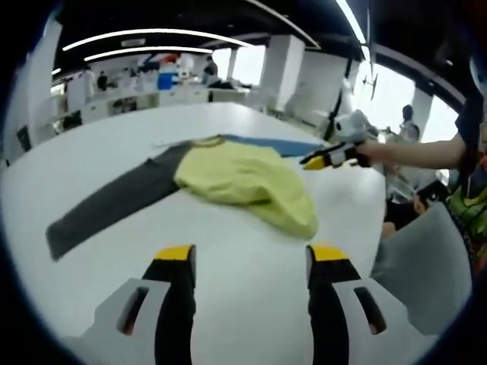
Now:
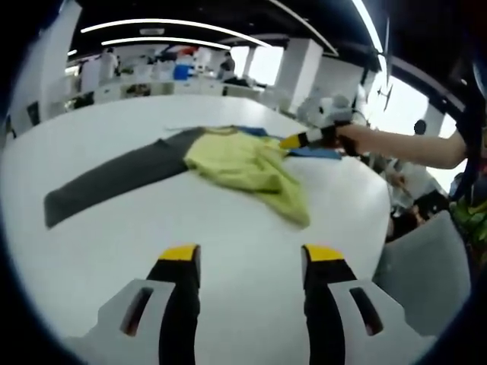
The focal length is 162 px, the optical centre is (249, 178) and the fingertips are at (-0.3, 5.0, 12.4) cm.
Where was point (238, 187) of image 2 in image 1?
[230, 202]
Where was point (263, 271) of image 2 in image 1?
[262, 283]
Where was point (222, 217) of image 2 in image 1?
[217, 234]
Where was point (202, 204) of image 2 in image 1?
[197, 223]
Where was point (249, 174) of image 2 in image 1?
[238, 188]
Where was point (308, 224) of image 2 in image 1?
[303, 234]
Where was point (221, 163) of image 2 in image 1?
[211, 179]
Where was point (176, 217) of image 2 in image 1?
[174, 239]
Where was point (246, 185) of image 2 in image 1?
[237, 200]
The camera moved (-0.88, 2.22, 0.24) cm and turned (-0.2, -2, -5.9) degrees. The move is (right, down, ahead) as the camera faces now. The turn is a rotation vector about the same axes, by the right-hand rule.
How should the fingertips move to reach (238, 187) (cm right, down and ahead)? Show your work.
Match in image 1: (230, 202)
Lens distortion: small
Without the rotation = (230, 202) rotated by (0.2, 2, 5.9) degrees = (233, 200)
Parallax in y = 200 - 187 = 13 px
Pixels from centre = 200 - 178 = 22 px
Depth = (focal length · move down - pixels from centre · move ahead) / parallax = (162 · 2.22 - 22 · 0.24) / 13 = (359.64 - 5.28) / 13 = 354.36 / 13 = 27.3 cm
Right of the camera = (x - centre x) · depth / focal length = (238 - 249) · 27.3 / 162 = -1.9 cm
Down from the camera = (y - centre y) · depth / focal length = (187 - 178) · 27.3 / 162 = 1.5 cm
Offset = (right, down, depth) - fingertips = (-1.9, 1.5, 27.3) - (-0.3, 5.0, 12.4) = (-1.6, -3.5, 14.9) cm
Between the fingers? no
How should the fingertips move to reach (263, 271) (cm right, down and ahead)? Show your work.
Match in image 1: (262, 283)
Lens distortion: too large to triangulate
Depth ≈ 17.1 cm
Right of the camera ≈ 1.7 cm
Down from the camera ≈ 11.1 cm
Offset = (right, down, depth) - fingertips = (1.7, 11.1, 17.1) - (-0.3, 5.0, 12.4) = (2.0, 6.1, 4.7) cm
Between the fingers? no
